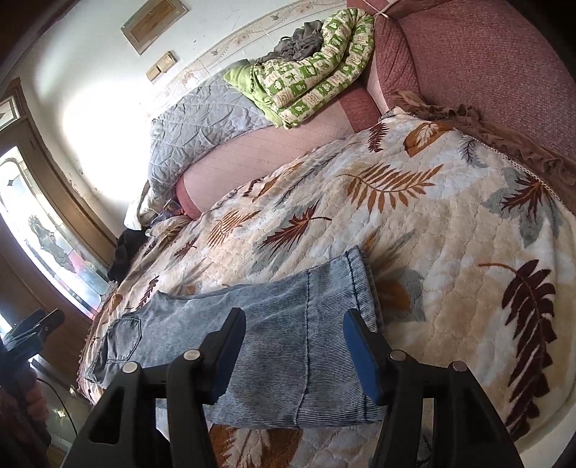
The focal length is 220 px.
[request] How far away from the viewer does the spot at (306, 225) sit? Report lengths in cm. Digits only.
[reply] 34
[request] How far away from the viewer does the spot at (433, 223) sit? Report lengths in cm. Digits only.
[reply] 21
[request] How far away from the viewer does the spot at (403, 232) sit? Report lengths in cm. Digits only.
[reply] 23
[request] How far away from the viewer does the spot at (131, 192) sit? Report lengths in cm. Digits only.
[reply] 107
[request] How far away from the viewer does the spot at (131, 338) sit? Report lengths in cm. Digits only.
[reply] 33
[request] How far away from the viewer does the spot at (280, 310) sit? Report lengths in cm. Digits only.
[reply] 22
